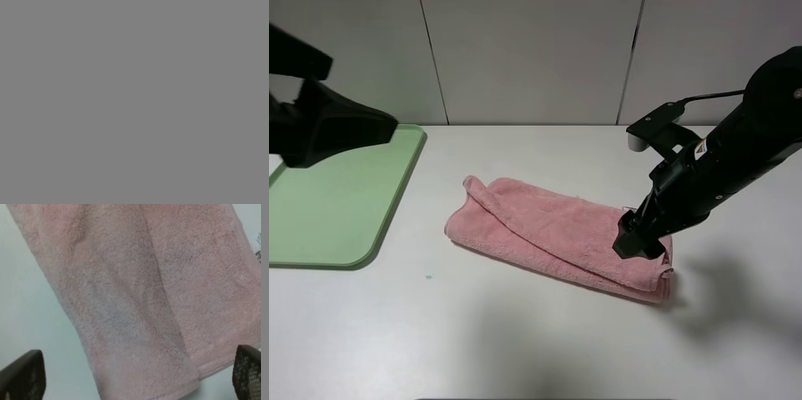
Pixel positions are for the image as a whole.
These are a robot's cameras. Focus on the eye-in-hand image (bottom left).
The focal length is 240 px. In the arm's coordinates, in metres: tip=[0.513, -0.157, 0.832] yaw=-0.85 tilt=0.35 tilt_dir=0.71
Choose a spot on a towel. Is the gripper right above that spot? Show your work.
Towel: pixel (134, 294)
Spot straight below the gripper: (135, 340)
Error right in the picture ≈ 0.000 m
Error up in the picture ≈ 0.035 m
Picture right, in the arm's axes = (cos(yaw), sin(yaw)) = (cos(-0.85), sin(-0.85)) = (0.660, -0.751)
Picture up, in the arm's axes = (-sin(yaw), cos(yaw)) = (0.751, 0.660)
Move = error right × picture right + error up × picture up = 0.000 × (0.660, -0.751) + 0.035 × (0.751, 0.660) = (0.026, 0.023) m
New position = tip + move = (0.513, -0.157) + (0.026, 0.023) = (0.539, -0.134) m
Length of the move = √(0.026² + 0.023²) = 0.035 m
Lined up (within 0.02 m)? 0.035 ≥ 0.02, so no
